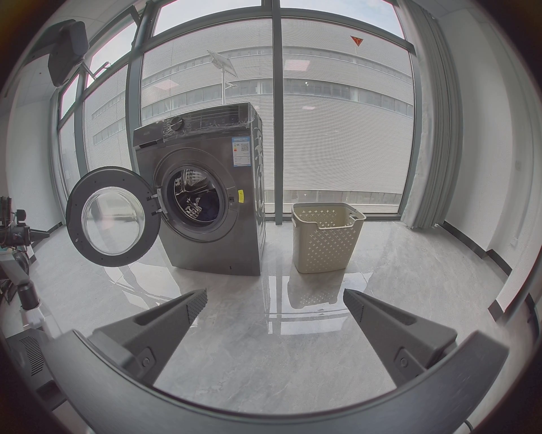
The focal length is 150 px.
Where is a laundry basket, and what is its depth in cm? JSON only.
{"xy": [330, 232], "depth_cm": 68.0}
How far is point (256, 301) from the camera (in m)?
0.66
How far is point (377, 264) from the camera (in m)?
0.83
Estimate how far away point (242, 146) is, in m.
0.50
